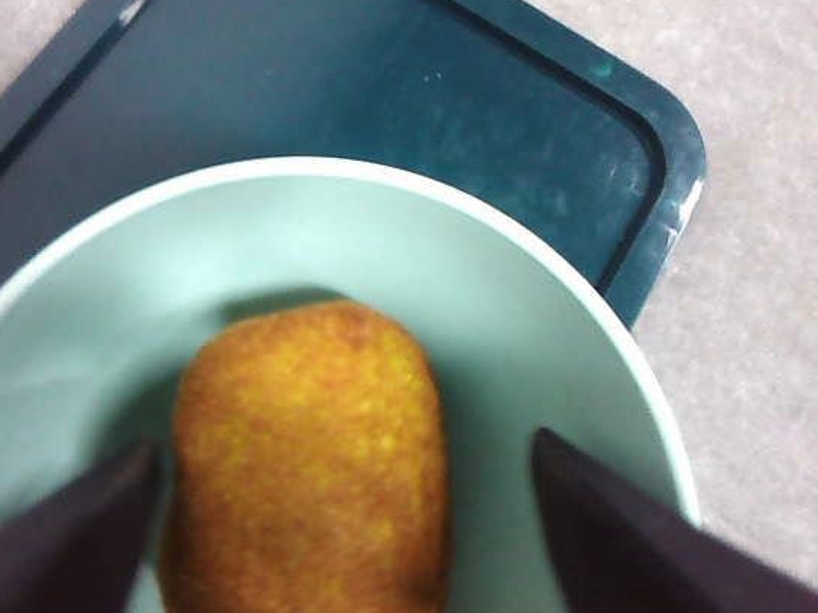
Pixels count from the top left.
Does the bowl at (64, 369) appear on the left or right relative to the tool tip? left
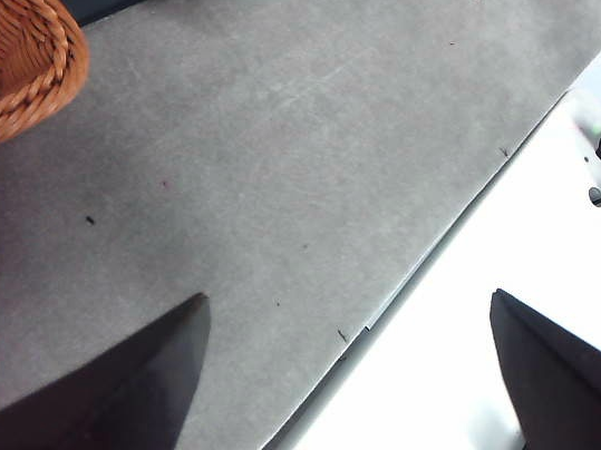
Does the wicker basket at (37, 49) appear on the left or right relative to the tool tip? left
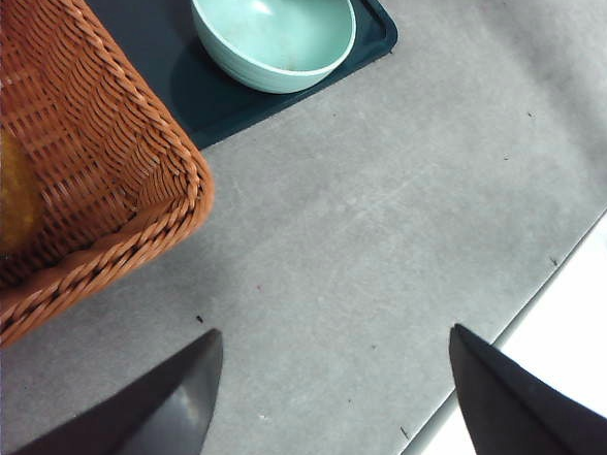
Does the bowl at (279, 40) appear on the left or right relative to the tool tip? left
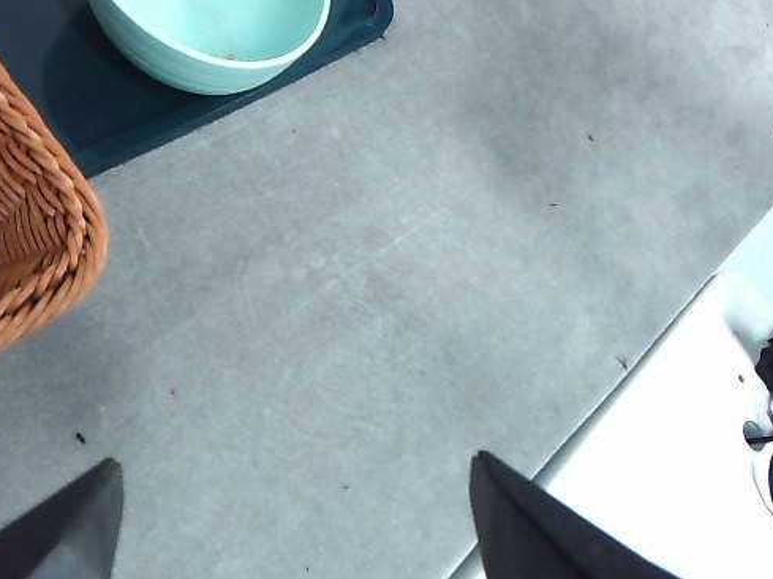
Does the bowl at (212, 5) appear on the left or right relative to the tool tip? left
